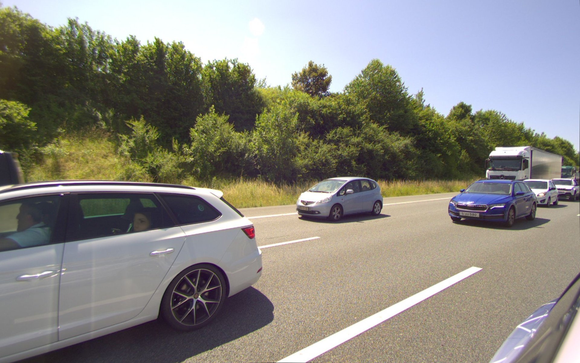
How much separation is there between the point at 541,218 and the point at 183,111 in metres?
22.1

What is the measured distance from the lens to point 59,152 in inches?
585

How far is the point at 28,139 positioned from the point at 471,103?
2521 inches

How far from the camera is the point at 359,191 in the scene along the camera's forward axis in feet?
36.4

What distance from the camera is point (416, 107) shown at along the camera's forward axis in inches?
1601

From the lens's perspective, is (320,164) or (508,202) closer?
(508,202)

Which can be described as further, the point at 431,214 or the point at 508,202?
the point at 431,214

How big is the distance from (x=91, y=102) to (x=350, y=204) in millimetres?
19143

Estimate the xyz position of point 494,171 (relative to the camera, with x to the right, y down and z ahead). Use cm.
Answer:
(1698, -49, 2449)

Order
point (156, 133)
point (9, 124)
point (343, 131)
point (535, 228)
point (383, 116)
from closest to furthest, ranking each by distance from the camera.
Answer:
point (535, 228) → point (9, 124) → point (156, 133) → point (343, 131) → point (383, 116)

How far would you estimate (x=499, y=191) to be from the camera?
10114 millimetres

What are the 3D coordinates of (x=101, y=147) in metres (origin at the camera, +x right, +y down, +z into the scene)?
(-10.86, -1.75, 17.67)

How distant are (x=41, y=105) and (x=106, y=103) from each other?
4182 mm

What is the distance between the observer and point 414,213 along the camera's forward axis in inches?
490

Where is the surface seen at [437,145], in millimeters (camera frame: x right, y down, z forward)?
(18737, -3828, 37100)

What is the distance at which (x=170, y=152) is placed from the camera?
2051 cm

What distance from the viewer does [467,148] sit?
48.8 meters

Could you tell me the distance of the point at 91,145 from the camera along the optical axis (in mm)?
17438

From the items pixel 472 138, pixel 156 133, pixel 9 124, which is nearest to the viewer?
pixel 9 124

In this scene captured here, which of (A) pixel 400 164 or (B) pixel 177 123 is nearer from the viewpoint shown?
(B) pixel 177 123

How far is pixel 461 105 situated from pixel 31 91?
63.2 meters

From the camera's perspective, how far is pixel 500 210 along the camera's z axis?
9211 millimetres

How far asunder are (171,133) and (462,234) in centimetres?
1944
